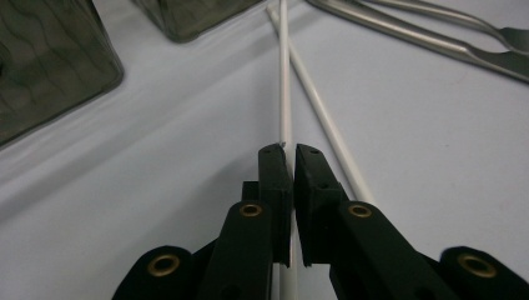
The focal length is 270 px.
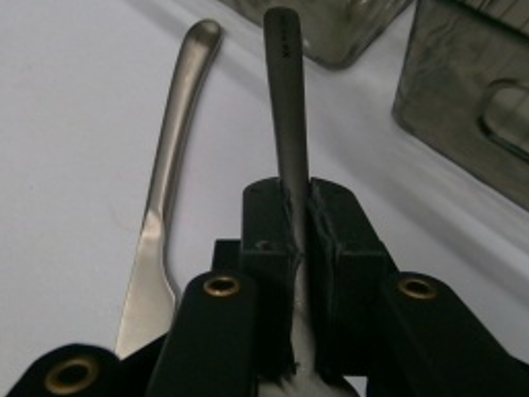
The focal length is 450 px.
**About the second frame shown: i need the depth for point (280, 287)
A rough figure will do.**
approx. 8 cm

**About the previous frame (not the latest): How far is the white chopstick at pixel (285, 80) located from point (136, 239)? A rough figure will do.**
approx. 10 cm

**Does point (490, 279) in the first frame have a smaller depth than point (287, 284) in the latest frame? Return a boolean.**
true

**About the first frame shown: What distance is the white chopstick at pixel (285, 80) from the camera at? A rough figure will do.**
approx. 15 cm

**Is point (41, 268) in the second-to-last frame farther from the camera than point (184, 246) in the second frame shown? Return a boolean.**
false

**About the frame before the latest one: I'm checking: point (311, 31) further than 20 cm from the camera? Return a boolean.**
false

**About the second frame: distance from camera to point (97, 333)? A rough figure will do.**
approx. 18 cm

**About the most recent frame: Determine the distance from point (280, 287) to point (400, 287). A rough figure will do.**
approx. 2 cm

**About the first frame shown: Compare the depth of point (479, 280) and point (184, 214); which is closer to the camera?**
point (479, 280)

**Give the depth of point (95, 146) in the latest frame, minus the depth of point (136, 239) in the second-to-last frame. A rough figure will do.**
10 cm

